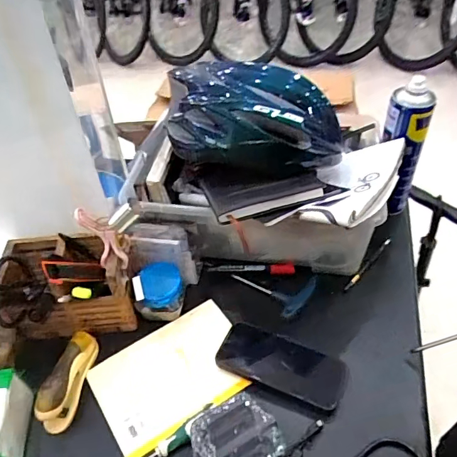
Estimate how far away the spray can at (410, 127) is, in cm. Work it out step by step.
Edge pixels: (425, 79), (388, 208)
Real size across the view ~ 21.6 cm
Size in the image = sqrt((425 - 388)**2 + (208 - 79)**2) = 134 px
Focal length ~ 450 px
Distance from the camera = focal length * real size / size in the image = 450 * 21.6 / 134 = 72.5 cm
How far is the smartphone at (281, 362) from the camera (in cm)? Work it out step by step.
Edge pixels: (222, 342), (343, 391)
Real size across the view ~ 17.3 cm
Size in the image = sqrt((343 - 222)**2 + (391 - 342)**2) = 131 px
Distance from the camera = focal length * real size / size in the image = 450 * 17.3 / 131 = 59.4 cm
